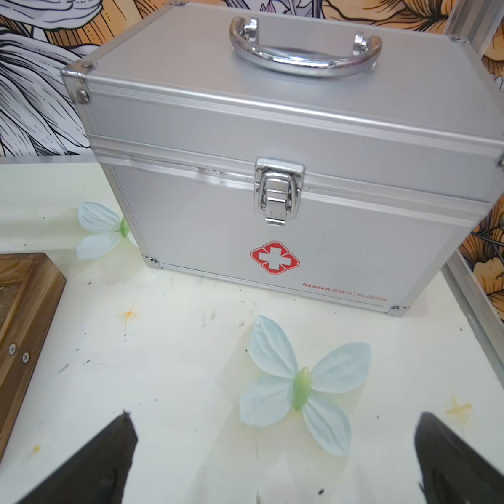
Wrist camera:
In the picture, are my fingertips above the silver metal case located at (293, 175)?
no
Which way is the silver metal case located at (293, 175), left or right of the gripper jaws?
right
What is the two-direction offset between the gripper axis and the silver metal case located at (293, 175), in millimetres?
right: 10 and up: 56
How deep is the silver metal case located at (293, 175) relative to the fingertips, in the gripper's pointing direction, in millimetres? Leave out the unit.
113
